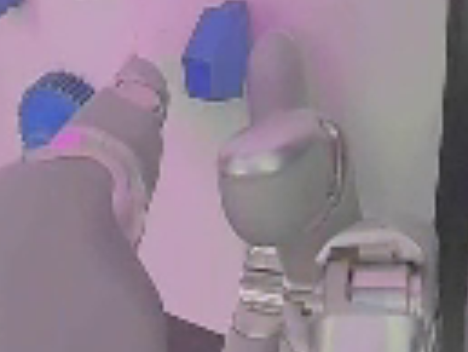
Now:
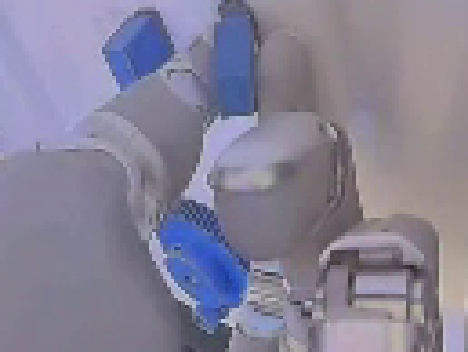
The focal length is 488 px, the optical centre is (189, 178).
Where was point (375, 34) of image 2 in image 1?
out of view
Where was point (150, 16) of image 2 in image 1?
out of view
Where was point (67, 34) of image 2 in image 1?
out of view
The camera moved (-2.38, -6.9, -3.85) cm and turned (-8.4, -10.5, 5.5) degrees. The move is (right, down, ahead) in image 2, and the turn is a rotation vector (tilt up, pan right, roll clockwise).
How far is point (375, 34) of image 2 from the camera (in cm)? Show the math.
Match in image 1: out of view, so can't triangulate
Depth ≈ 11.4 cm
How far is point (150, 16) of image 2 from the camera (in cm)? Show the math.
Match in image 1: out of view, so can't triangulate
Depth ≈ 14.7 cm
